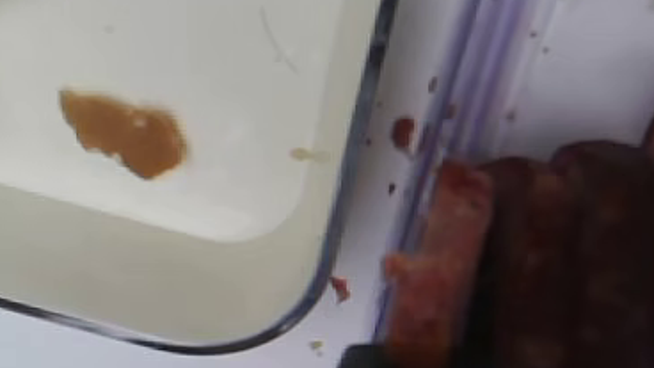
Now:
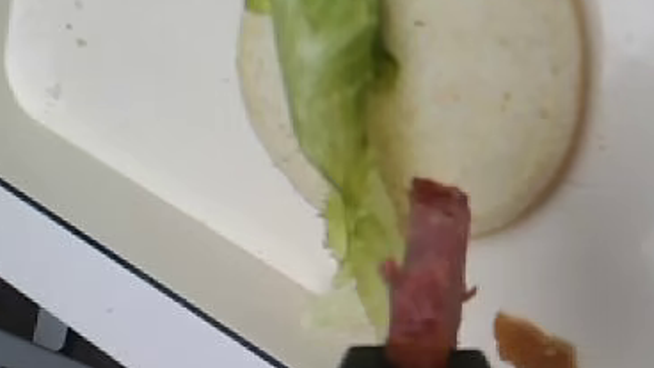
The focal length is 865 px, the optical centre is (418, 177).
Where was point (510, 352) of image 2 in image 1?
[93, 137]
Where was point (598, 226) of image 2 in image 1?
out of view
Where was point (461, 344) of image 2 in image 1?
[26, 144]
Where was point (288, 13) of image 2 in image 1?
out of view
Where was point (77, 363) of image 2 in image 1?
out of view
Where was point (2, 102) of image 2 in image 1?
out of view
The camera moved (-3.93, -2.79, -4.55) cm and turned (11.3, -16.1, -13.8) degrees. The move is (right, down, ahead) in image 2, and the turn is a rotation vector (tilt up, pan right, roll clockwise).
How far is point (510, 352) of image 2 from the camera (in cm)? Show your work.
In image 1: (93, 137)
Lens distortion: small
Corrected for the turn = (93, 137) rotated by (-11.3, 16.1, 13.8) degrees = (346, 261)
Parallax in x = 346 - 510 = -164 px
Pixels from centre = 346 - 418 = -72 px
Depth = (focal length × move right - pixels from centre × move ahead) / parallax = (865 × (-3.93) - (-72) × (-4.55)) / (-164) = (-3399.45 - 327.6) / (-164) = -3727.05 / (-164) = 22.7 cm
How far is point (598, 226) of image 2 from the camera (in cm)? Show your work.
In image 1: out of view, so can't triangulate
Depth by eye ≈ 21.0 cm
